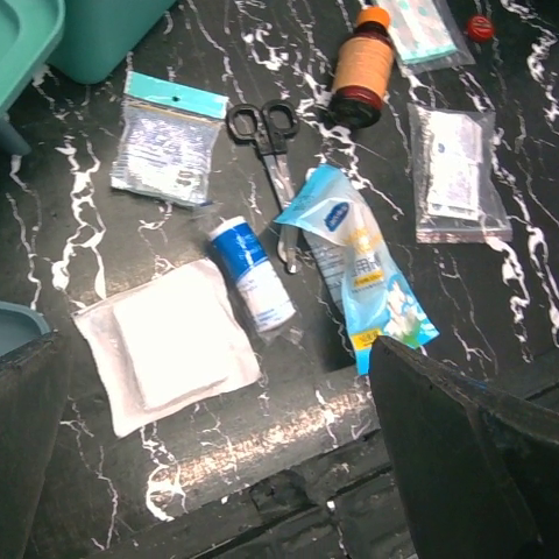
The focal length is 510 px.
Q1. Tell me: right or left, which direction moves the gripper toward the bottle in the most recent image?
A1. right

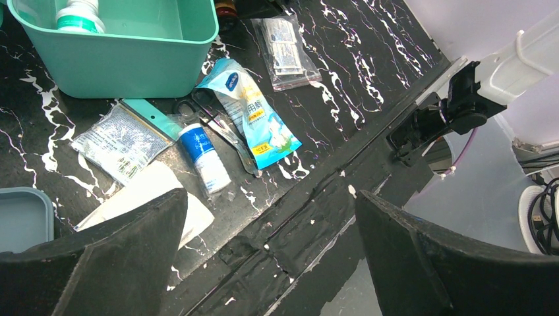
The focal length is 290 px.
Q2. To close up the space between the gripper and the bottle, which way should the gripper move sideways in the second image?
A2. left

